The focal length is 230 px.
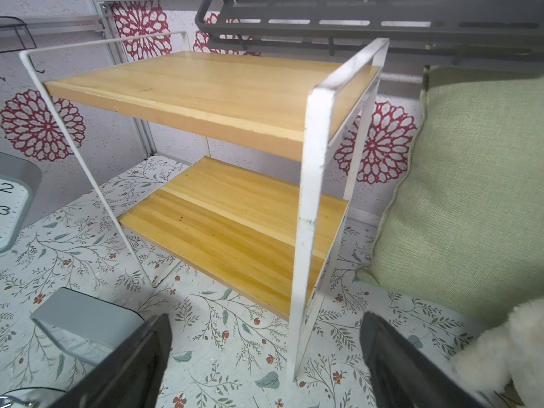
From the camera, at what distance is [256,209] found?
34.5 cm

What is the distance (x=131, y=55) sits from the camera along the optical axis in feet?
2.194

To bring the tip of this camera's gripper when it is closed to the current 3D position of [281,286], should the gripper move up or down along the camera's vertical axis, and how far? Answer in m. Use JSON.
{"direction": "down", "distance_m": 0.035}

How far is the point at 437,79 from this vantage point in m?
0.345

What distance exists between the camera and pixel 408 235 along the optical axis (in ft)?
1.250

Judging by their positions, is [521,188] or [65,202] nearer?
[521,188]

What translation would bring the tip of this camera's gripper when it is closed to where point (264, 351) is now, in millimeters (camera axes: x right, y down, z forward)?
(-10, 164, 261)

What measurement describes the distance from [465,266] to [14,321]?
2.393ft

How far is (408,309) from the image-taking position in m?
0.405

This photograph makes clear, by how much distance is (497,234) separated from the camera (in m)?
0.304

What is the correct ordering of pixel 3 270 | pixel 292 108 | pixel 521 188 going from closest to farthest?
1. pixel 292 108
2. pixel 521 188
3. pixel 3 270

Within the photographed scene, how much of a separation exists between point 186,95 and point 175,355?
0.353 meters

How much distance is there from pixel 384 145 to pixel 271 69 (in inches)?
13.24

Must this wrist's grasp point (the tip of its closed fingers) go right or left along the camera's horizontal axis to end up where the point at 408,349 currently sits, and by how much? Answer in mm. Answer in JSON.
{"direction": "right", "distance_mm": 46}

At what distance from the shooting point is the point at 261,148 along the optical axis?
12.9cm

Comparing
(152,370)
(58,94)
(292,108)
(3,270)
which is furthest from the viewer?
(3,270)

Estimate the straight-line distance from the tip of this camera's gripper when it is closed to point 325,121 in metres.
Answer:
0.087

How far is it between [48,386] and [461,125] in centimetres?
66.9

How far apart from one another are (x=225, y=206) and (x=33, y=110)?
0.611 metres

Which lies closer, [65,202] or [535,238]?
[535,238]

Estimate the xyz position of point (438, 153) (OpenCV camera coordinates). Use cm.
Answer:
(24.3, -6.9, 33.9)

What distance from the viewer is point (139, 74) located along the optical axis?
23.9 centimetres

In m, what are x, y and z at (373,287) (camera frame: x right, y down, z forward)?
(0.188, 0.146, 0.435)

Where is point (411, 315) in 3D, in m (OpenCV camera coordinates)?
(0.236, 0.176, 0.398)

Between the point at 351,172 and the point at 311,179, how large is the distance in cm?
23.3

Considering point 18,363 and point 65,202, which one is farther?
point 65,202

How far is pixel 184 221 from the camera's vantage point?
1.073 ft
